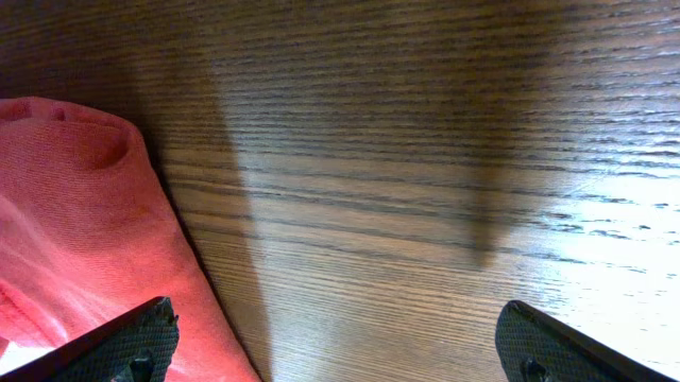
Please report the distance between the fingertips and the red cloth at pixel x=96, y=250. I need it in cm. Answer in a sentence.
The separation between the fingertips and the red cloth at pixel x=96, y=250 measures 9.8 cm.
